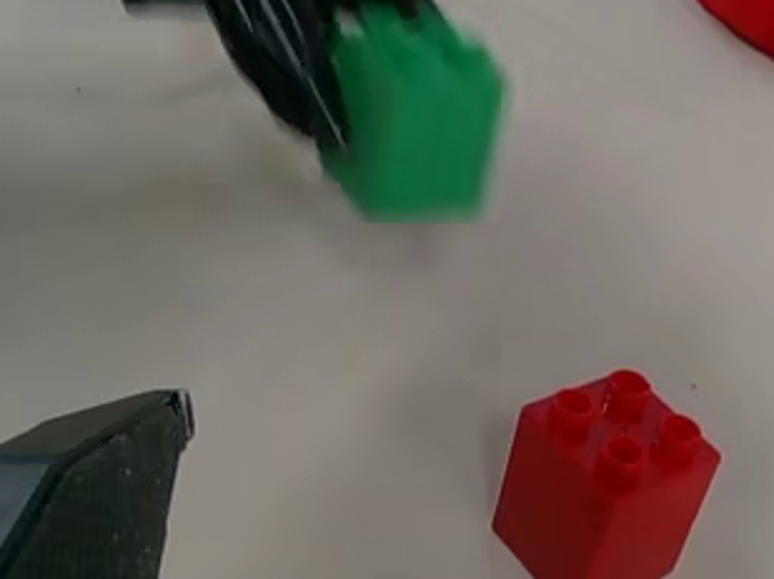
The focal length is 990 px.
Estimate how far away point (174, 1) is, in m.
0.274
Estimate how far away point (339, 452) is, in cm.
24.0
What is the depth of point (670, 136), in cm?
42.3
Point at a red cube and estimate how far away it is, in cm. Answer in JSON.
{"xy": [602, 485], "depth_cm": 19.5}
